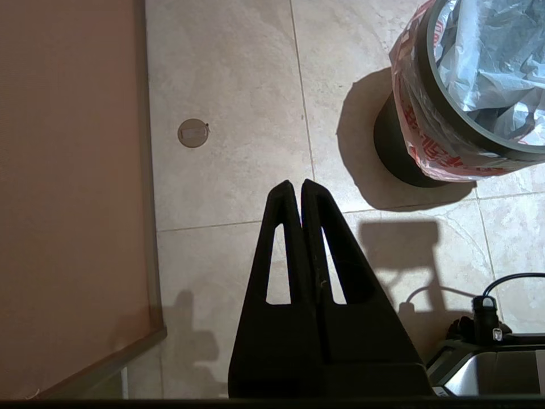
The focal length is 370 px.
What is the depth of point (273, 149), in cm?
71.4
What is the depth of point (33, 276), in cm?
35.0
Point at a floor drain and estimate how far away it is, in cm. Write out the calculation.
Position in the image: (193, 129)
Edge pixels: (178, 129), (207, 136)
Size in the image = sqrt((207 - 178)**2 + (136 - 129)**2) = 30 px
Physical size ~ 5.9 cm
Distance from the camera = focal length * physical size / size in the image = 370 * 5.9 / 30 = 72.8 cm
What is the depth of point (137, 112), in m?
0.656
